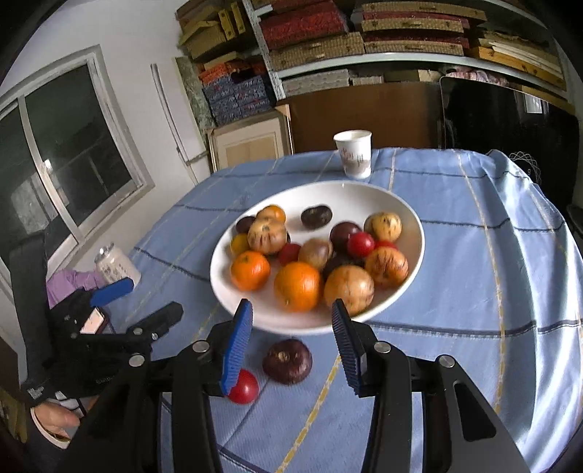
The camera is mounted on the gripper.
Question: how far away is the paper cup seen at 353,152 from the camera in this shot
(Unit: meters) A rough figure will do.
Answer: 0.37 m

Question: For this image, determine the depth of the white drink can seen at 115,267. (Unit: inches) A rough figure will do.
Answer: 12 in

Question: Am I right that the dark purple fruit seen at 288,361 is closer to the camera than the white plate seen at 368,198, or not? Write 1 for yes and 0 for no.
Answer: 1

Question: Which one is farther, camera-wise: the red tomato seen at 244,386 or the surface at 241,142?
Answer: The surface at 241,142

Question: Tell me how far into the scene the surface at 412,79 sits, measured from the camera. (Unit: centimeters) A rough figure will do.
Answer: 80 cm

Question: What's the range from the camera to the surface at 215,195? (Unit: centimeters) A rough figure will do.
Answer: 54 cm

